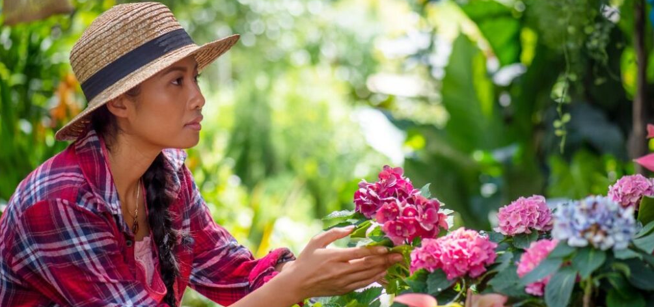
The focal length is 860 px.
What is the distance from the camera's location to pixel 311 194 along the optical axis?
225 inches

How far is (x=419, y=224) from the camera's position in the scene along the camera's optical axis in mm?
1586

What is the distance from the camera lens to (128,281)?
181 cm

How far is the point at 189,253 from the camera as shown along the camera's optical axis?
2169mm

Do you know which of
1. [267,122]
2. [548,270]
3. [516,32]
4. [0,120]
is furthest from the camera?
[267,122]

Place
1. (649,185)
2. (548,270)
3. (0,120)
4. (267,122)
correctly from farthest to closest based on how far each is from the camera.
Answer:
(267,122) → (0,120) → (649,185) → (548,270)

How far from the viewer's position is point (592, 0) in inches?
114

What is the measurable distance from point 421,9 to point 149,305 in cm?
399

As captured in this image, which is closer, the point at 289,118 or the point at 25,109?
the point at 25,109

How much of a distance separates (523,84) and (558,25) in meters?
1.36

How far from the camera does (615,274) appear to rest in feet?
4.19

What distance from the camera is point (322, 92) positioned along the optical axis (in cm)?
642

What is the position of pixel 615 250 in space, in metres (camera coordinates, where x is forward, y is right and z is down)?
(1.26, 0.43, 0.14)

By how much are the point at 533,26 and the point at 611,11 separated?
203 cm

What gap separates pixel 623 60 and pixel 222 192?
2611 millimetres

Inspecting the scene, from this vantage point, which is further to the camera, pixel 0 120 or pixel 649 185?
pixel 0 120

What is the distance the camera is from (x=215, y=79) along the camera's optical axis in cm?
900

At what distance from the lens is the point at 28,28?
4.70 metres

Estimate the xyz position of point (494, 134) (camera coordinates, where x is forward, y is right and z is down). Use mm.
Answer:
(5036, 988, -109)

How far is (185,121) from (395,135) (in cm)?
344

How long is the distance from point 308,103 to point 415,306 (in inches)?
193

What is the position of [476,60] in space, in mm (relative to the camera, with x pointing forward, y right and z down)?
(5063, 881, -548)

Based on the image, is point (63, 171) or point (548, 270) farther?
point (63, 171)
